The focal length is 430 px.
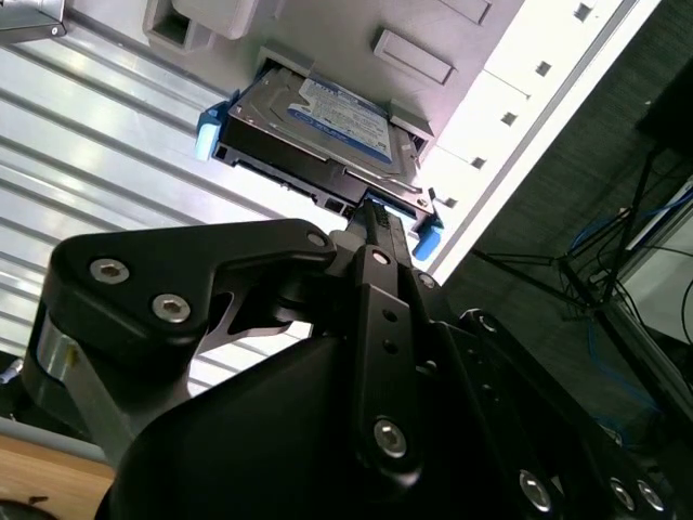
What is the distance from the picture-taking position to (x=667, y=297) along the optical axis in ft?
4.072

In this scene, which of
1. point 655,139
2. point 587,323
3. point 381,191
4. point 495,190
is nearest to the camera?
point 381,191

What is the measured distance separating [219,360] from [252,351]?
0.041 m

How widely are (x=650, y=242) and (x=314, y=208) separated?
3.874 feet

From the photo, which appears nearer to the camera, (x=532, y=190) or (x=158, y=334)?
(x=158, y=334)

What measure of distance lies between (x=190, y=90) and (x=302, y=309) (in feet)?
0.886

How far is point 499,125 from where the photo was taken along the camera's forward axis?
327mm

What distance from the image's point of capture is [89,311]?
0.071 metres

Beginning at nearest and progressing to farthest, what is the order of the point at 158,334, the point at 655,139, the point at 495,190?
1. the point at 158,334
2. the point at 495,190
3. the point at 655,139

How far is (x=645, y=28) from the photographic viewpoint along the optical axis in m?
0.987

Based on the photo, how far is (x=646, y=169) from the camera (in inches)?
44.09

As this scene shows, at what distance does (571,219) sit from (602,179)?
138 mm

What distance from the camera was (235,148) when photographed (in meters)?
0.184

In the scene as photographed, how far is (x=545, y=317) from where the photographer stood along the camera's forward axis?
144.3 centimetres

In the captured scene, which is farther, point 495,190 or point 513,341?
point 495,190

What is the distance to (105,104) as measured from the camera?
32.7cm

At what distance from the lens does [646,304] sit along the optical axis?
1.256 metres

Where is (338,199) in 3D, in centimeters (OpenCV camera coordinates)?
(-0.3, -2.6, 19.6)

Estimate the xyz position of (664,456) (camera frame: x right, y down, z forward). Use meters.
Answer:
(1.239, 0.777, 1.647)

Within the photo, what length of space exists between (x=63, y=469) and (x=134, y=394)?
946mm

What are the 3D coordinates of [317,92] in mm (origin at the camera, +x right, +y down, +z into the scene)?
(-17, -99, 259)

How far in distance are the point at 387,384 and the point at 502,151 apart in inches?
12.02
